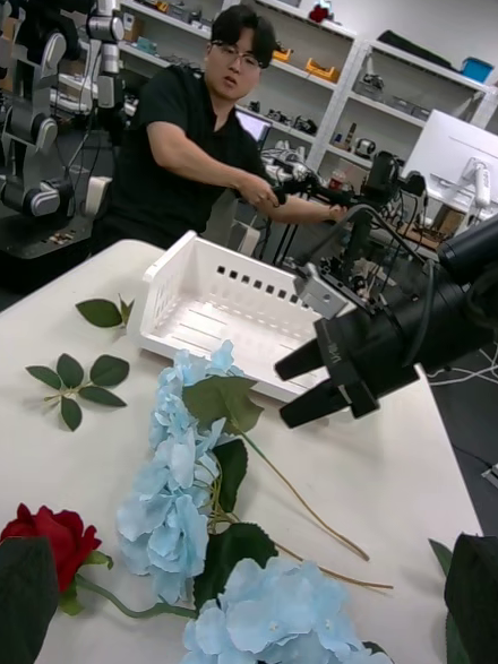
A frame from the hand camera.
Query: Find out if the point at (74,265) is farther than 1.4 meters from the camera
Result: Yep.
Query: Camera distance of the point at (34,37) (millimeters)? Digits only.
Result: 1792
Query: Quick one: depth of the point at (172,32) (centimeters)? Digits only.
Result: 474.9
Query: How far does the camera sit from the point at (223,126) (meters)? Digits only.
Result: 1.406
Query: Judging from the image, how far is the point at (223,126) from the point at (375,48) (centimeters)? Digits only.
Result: 434.4
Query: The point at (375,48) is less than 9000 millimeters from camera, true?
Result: Yep.
